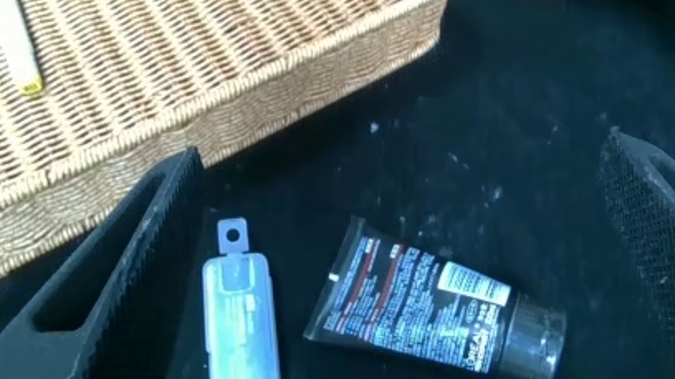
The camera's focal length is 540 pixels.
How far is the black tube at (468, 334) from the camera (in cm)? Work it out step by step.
Real span: about 12.7 cm
Edges: (329, 276), (554, 370)
Span in pixels = sqrt((554 - 329)^2 + (370 - 276)^2) = 244 px
Distance = focal length * real span / span in pixels = 540 * 12.7 / 244 = 28.1 cm
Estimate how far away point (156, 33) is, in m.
0.361
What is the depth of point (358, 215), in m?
0.328
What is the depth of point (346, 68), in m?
0.334
